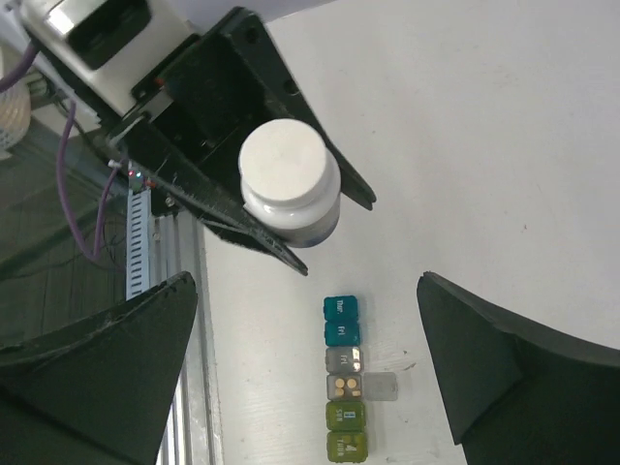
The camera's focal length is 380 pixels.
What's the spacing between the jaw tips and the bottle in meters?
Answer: 0.05 m
